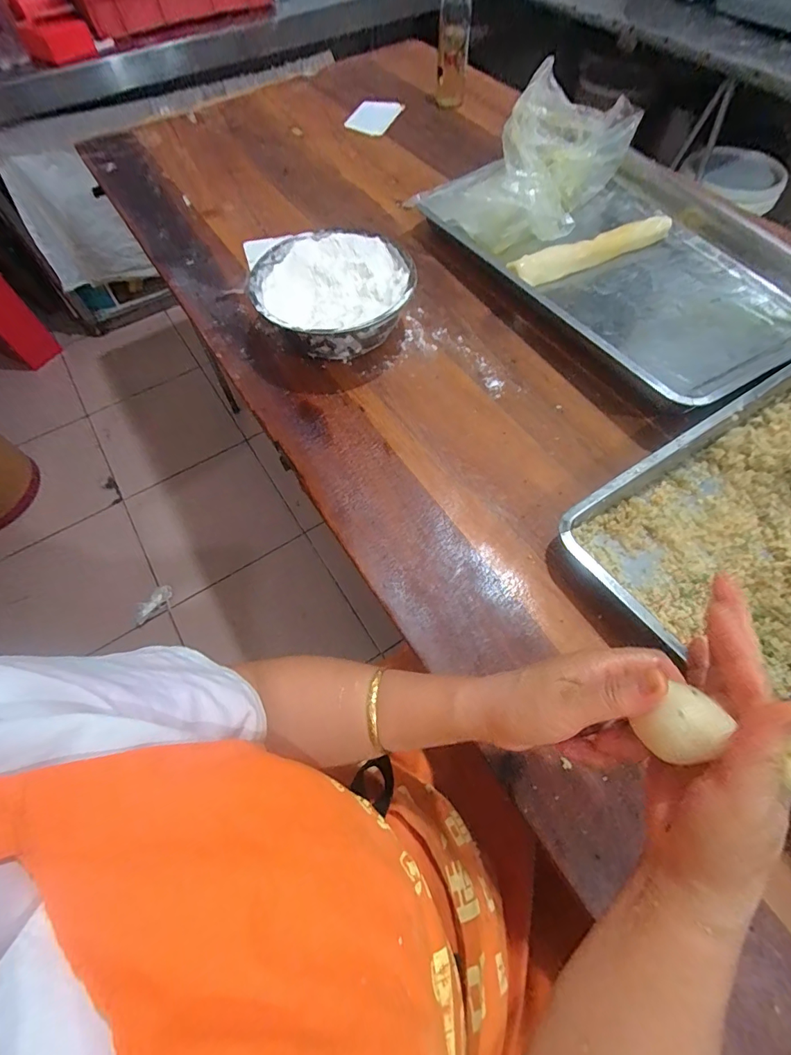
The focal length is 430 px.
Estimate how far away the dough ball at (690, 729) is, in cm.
24.1
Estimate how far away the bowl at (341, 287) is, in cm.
63.1
